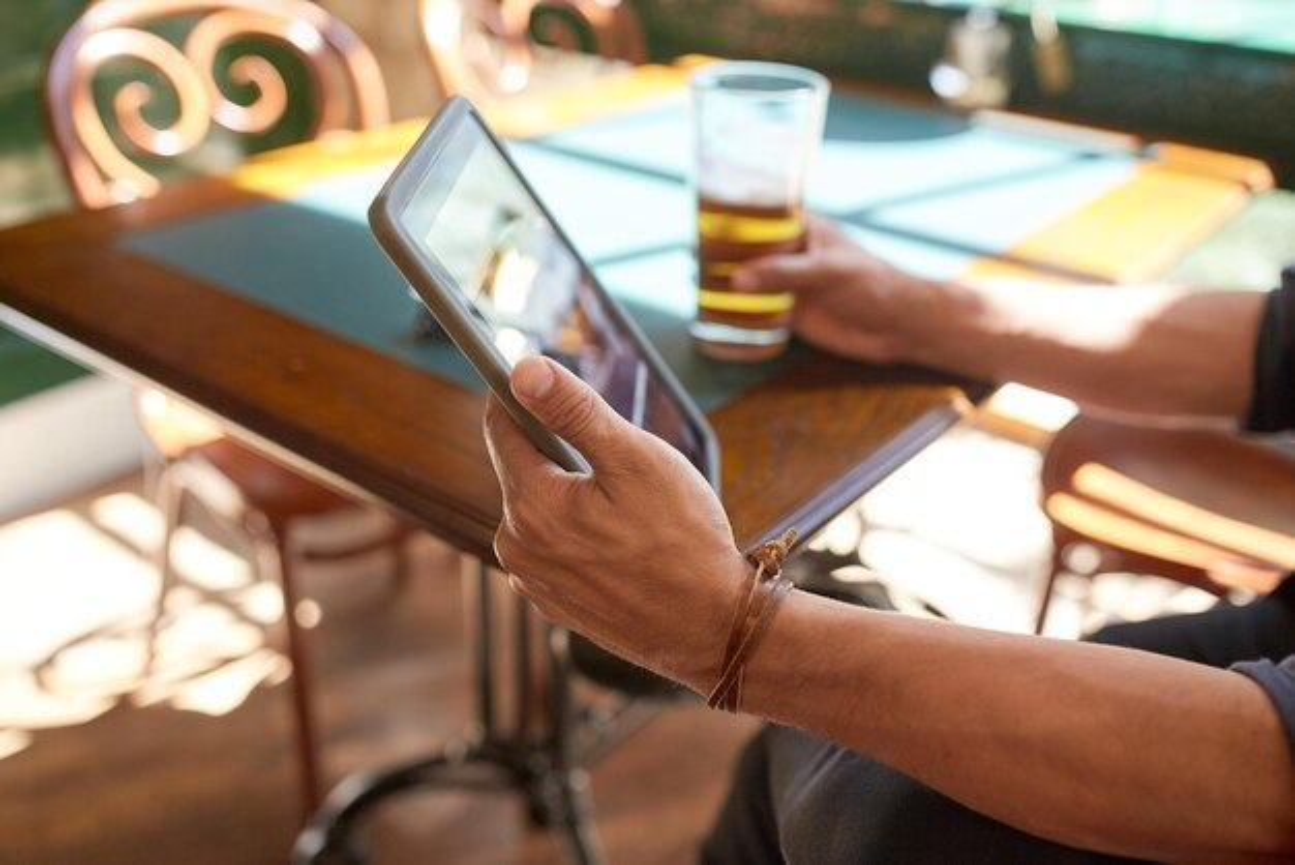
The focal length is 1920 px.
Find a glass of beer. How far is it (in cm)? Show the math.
Pixel: (749, 195)
Endpoints: (735, 359), (762, 63)
Span in the image = sqrt((762 - 735)**2 + (359 - 63)**2) = 297 px
Actual span ~ 14.1 cm
Distance = focal length * actual span / span in the image = 1920 * 14.1 / 297 = 91.2 cm
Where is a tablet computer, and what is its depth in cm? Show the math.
Pixel: (522, 284)
Endpoints: (402, 160), (712, 483)
Span in the image = sqrt((712 - 402)**2 + (483 - 160)**2) = 448 px
Actual span ~ 18.4 cm
Distance = focal length * actual span / span in the image = 1920 * 18.4 / 448 = 78.9 cm
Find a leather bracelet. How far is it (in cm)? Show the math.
Pixel: (751, 619)
Endpoints: (718, 708), (787, 530)
Span in the image = sqrt((787 - 718)**2 + (708 - 530)**2) = 191 px
Actual span ~ 7.5 cm
Distance = focal length * actual span / span in the image = 1920 * 7.5 / 191 = 75.4 cm
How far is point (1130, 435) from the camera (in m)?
1.118
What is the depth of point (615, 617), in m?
0.759
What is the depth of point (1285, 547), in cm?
103.9
